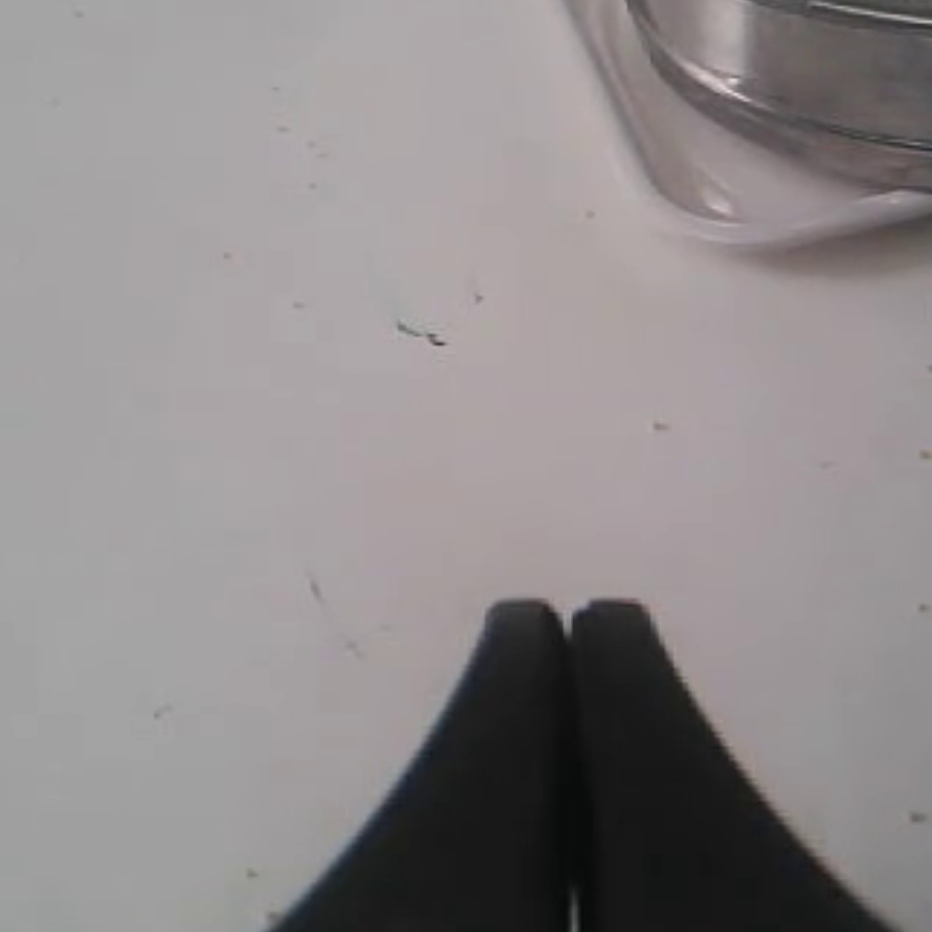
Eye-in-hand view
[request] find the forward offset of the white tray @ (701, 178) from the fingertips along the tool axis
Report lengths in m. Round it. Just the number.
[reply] 0.24
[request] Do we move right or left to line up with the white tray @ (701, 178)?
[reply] right
